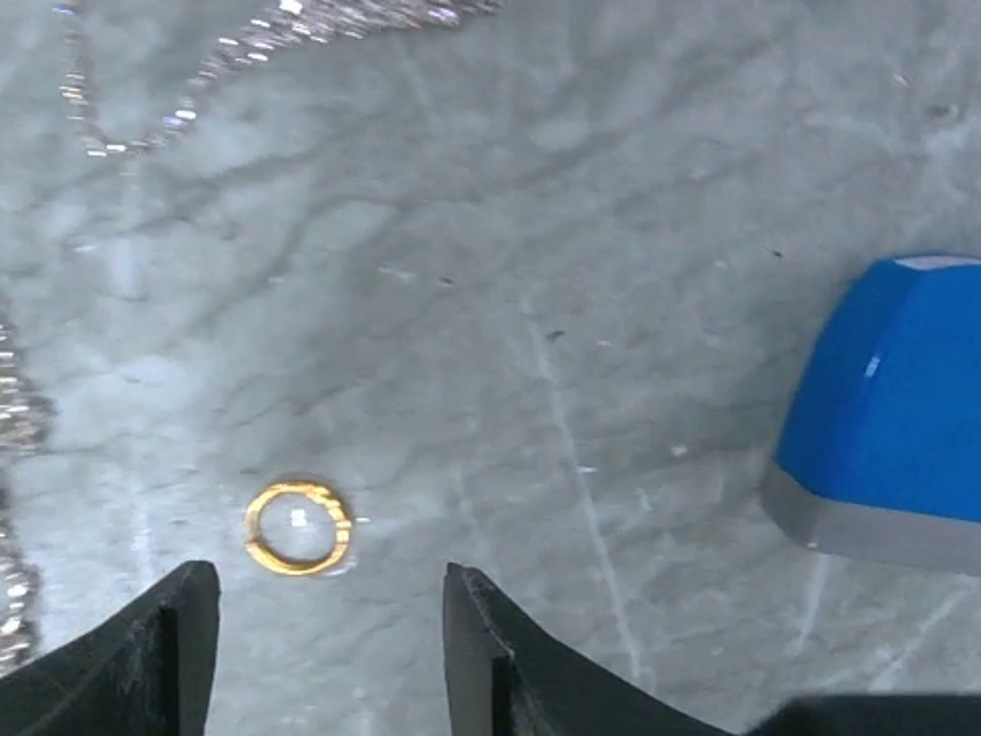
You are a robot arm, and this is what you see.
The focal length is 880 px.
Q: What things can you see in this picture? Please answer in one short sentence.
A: There is a gold-coloured ring, a blue and grey object, some sparkly silvery material and dark gripper fingers over a grey surface.
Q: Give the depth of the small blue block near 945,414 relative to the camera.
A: ~14.4 cm
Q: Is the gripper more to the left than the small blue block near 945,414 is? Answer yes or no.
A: yes
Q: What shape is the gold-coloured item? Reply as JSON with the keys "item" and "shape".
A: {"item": "gold-coloured ring", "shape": "circular"}
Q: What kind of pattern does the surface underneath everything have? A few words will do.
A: Grey marble-like veining
